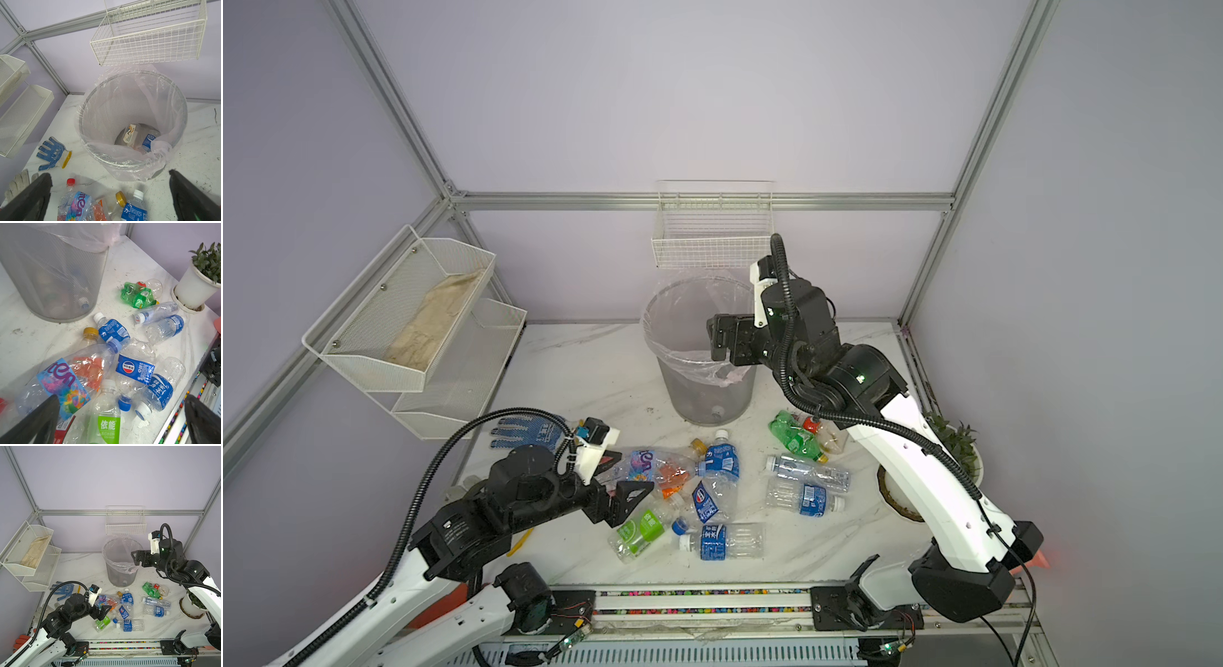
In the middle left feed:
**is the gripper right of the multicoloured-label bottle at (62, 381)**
yes

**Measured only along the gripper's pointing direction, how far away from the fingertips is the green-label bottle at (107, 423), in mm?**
70 mm

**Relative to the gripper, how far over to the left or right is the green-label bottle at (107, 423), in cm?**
left by 2.6 cm

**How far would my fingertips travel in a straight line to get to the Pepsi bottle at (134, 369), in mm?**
195 mm

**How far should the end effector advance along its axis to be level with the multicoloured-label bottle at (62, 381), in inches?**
3.5 in

